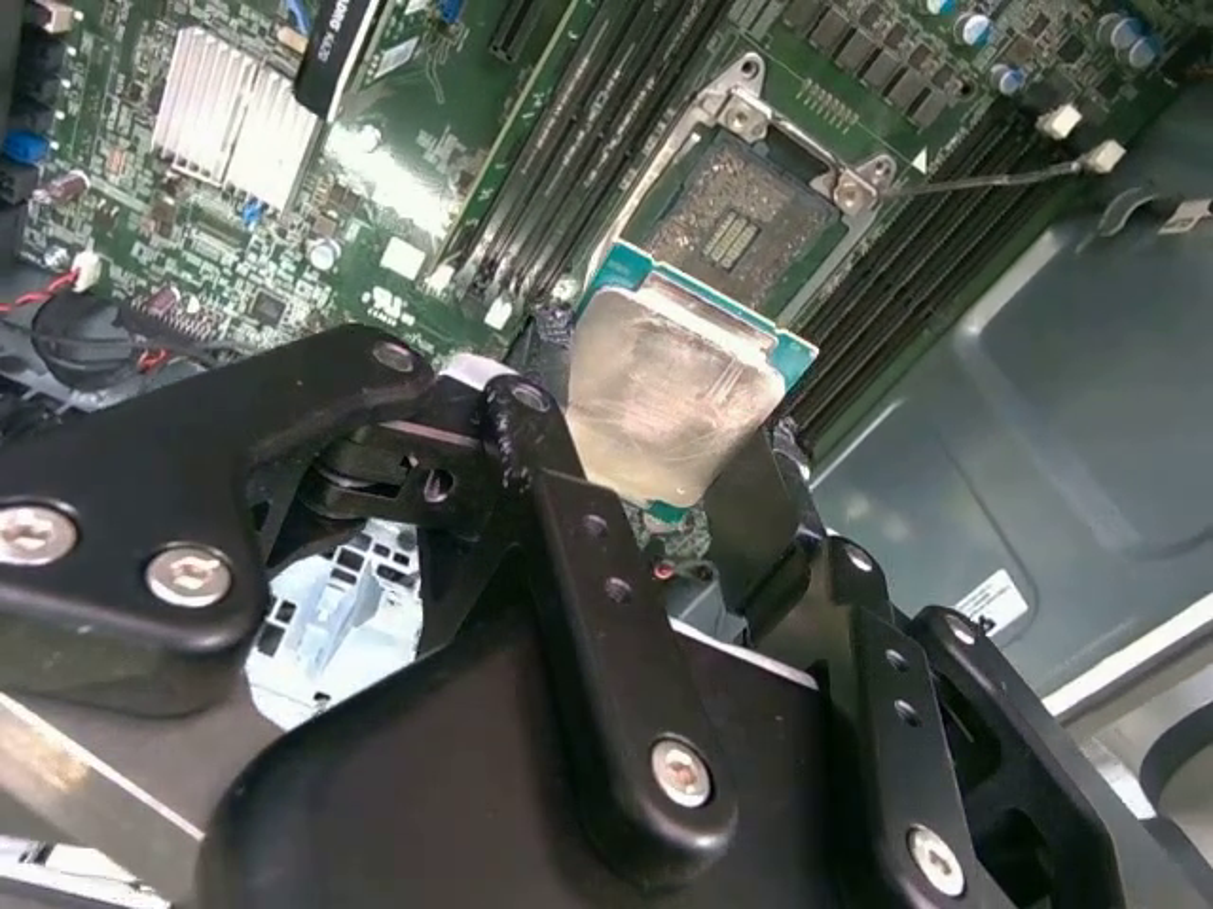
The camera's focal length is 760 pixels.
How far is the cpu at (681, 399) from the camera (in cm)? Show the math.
Actual size: about 4.0 cm
Edge pixels: (572, 337), (745, 436)
Size in the image = sqrt((745 - 572)^2 + (436 - 337)^2) = 199 px
Depth = focal length * actual size / size in the image = 760 * 4.0 / 199 = 15.3 cm
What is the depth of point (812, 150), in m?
0.243
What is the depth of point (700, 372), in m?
0.142
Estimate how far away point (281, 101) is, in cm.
23.2
